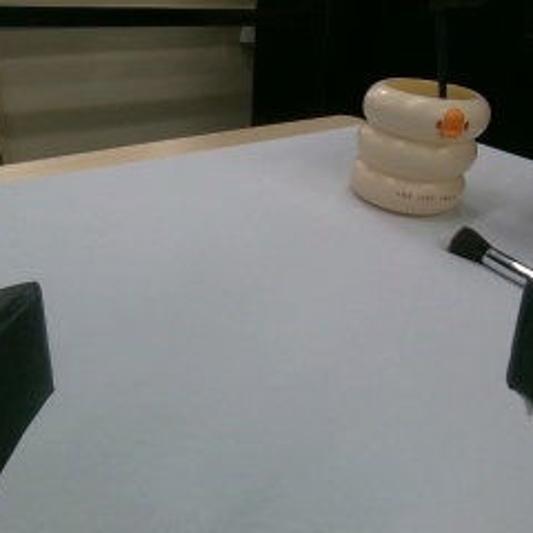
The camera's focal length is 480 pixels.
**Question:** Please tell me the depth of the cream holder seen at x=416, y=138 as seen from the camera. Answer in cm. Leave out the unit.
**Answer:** 38.3

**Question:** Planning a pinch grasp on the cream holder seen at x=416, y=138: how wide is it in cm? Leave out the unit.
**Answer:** 9.5

